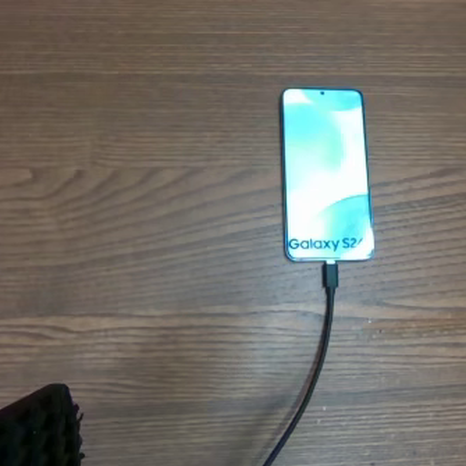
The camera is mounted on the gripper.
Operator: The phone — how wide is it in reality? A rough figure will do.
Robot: That'd be about 0.07 meters.
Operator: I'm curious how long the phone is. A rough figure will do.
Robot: Approximately 0.16 meters.
